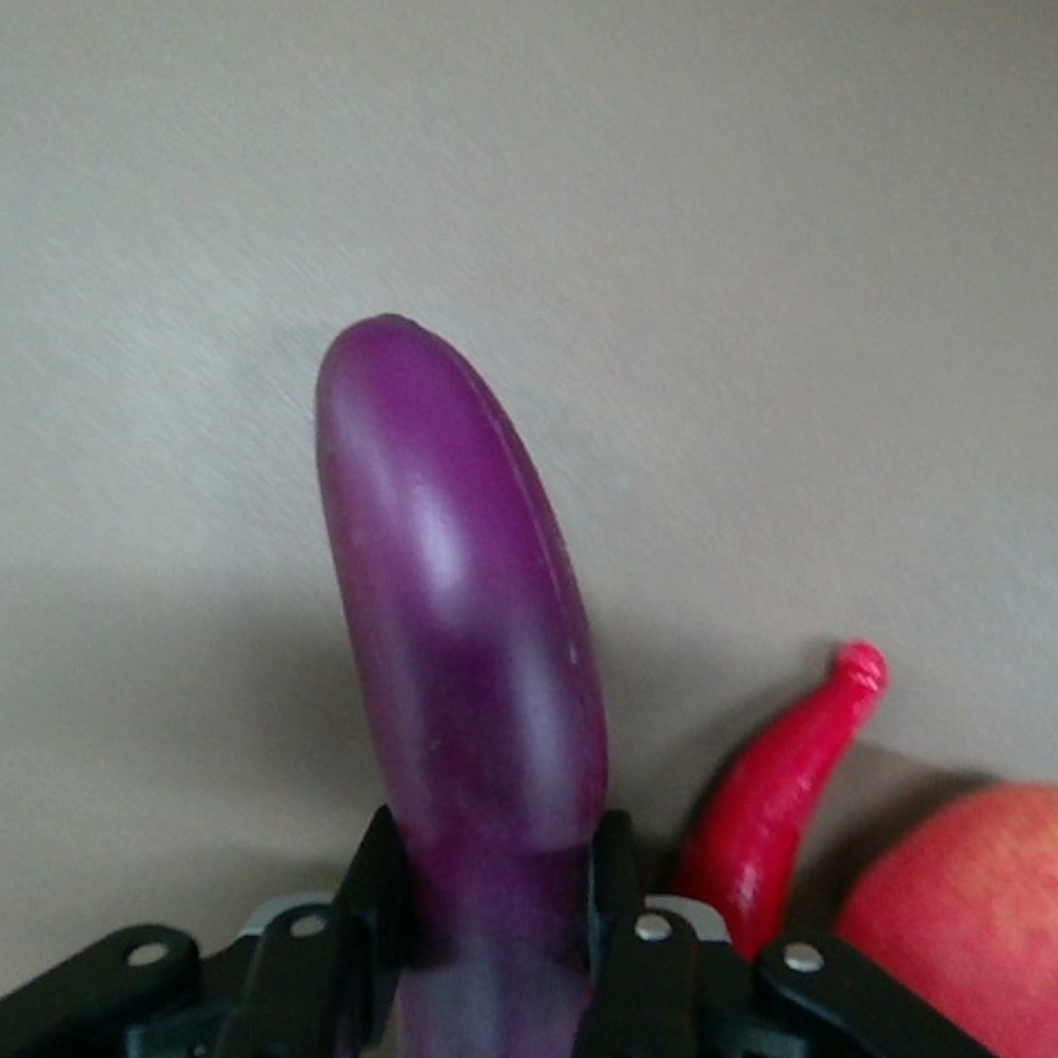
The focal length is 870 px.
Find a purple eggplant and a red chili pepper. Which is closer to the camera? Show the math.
Purple eggplant: pixel (471, 644), depth ≈ 12.9 cm
Red chili pepper: pixel (738, 858), depth ≈ 16.3 cm
Comparison: 12.9 < 16.3
Closer: purple eggplant
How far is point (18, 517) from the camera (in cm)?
15.9
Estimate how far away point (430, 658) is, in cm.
13.0
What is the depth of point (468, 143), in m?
0.173
